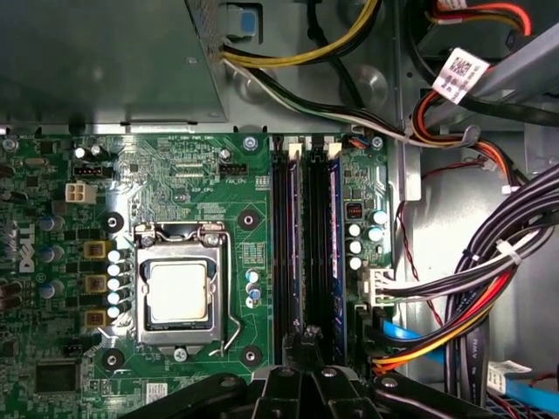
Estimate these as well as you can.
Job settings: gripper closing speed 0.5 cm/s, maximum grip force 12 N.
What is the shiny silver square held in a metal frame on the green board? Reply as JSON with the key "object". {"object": "processor"}
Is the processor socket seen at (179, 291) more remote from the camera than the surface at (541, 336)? No.
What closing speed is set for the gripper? 0.5 cm/s
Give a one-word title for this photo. Electronics
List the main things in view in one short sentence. There is a green circuit board with a processor and memory sticks, bundles of coloured cables, a metal case and a black gripper.
